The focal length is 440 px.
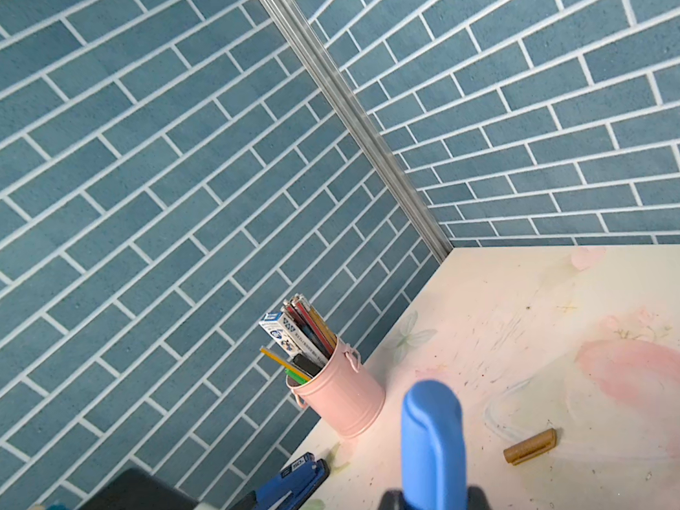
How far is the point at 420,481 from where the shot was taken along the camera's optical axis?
0.271 feet

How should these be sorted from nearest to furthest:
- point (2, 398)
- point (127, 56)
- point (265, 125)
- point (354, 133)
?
point (2, 398), point (127, 56), point (265, 125), point (354, 133)

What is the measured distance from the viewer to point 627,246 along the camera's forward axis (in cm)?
53.1

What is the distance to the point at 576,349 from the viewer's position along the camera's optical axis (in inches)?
18.54

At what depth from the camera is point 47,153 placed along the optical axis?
63.5 centimetres

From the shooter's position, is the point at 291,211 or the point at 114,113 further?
the point at 291,211

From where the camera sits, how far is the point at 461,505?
8.0cm

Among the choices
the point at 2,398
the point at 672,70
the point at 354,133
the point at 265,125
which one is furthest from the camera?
the point at 354,133

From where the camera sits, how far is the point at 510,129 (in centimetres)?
57.2

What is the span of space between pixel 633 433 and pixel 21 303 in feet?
2.334

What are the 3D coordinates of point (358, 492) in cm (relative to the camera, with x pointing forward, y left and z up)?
(55.2, -2.7, -27.8)

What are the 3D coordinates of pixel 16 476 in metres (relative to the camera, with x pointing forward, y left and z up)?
(0.619, 0.384, -0.252)

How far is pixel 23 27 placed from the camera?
62.6cm

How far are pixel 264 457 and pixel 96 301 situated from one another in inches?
13.11

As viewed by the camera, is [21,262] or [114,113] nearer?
[21,262]

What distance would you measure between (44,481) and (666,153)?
841 mm

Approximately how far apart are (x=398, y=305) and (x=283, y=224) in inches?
10.68

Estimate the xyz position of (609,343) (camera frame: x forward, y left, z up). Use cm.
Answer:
(44.8, -30.7, -9.4)

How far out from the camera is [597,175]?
514 mm

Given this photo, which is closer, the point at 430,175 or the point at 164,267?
the point at 164,267

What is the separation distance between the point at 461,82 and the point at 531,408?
40.9 centimetres

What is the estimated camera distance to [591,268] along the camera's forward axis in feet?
1.800

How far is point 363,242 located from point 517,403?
0.429 meters
